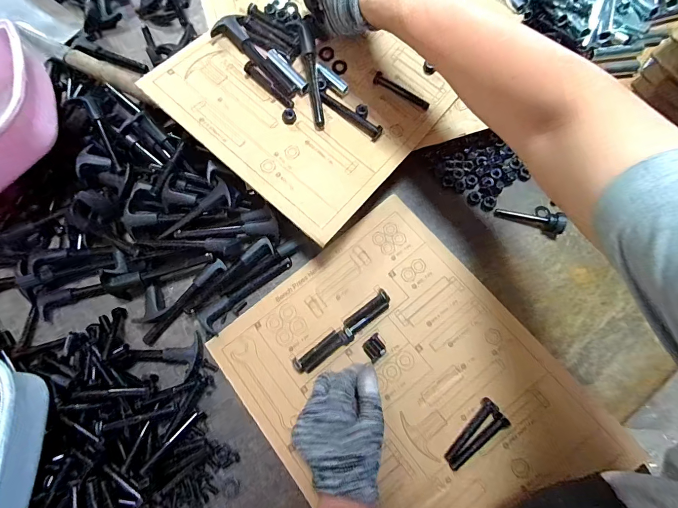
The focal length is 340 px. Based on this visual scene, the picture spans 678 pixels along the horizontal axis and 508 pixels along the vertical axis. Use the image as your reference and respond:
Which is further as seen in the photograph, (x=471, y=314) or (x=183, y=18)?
(x=183, y=18)

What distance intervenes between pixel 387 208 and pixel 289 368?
229mm

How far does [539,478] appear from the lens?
34.9 centimetres

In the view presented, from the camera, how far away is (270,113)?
1.383 ft

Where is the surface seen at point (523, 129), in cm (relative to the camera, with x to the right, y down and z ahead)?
(14.8, -9.9, 27.4)

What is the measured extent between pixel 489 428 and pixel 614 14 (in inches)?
23.34

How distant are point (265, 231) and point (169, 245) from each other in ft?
0.390

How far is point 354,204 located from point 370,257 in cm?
7.2

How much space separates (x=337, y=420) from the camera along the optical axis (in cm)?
31.9

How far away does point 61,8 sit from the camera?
583mm

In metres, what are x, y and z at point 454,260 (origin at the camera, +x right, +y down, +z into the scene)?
(0.140, 0.007, 0.414)

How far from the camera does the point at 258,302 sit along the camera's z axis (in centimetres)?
42.4

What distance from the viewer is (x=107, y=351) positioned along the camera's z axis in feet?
1.280

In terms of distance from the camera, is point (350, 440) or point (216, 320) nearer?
point (350, 440)

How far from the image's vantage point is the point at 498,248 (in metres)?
0.420

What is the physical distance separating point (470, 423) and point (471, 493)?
0.066 metres

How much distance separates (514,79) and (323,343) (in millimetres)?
311

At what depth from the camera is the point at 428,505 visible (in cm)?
35.3

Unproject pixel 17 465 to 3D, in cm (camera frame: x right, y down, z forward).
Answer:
(-28.5, 18.7, 30.3)

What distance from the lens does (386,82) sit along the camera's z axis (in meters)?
0.427

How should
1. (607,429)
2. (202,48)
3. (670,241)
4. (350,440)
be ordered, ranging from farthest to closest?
(202,48)
(607,429)
(350,440)
(670,241)

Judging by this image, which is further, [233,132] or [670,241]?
[233,132]

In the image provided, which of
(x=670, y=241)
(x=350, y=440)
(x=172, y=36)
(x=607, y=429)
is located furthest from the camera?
(x=172, y=36)
